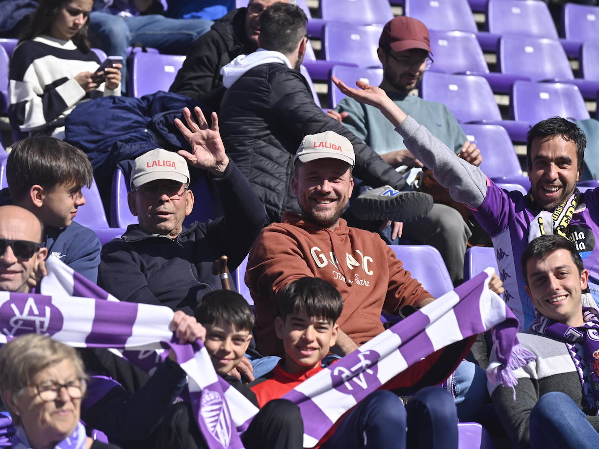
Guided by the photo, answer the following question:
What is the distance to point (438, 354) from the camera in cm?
540

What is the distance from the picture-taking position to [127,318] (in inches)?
184

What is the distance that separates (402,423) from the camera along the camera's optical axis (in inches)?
181

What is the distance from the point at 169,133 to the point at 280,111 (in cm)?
53

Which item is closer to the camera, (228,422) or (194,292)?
(228,422)

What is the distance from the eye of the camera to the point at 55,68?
8.83m

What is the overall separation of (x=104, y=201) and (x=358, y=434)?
11.8 ft

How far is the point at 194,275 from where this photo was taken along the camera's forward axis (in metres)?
6.21

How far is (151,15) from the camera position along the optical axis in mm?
11719

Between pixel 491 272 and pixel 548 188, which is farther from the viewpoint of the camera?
pixel 548 188

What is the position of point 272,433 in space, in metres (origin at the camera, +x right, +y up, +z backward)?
(-0.06, -0.50, -4.39)

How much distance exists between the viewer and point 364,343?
5.63m

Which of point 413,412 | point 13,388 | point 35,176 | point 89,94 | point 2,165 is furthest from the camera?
point 89,94

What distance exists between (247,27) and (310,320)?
439 centimetres

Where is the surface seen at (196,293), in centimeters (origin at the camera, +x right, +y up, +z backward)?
(-33, -22, -591)

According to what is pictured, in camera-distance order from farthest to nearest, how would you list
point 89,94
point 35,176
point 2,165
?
point 89,94
point 2,165
point 35,176

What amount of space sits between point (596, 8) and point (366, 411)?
11.7m

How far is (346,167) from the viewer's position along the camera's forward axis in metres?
6.26

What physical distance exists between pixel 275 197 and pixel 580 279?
1829 millimetres

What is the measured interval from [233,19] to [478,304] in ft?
15.6

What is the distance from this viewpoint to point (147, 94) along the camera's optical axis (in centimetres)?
921

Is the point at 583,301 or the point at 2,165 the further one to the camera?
the point at 2,165

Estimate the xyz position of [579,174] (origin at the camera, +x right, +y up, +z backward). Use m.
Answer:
(1.06, 0.19, -6.95)
